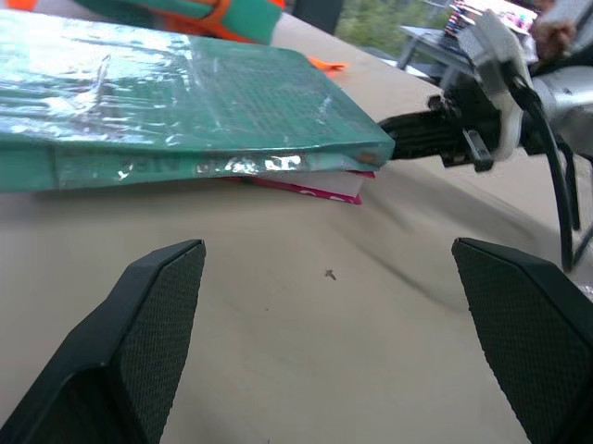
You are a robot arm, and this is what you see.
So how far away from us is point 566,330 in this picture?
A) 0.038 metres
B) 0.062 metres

B

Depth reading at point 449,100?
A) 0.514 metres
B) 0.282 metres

B

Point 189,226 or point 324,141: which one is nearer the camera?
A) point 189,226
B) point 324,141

A

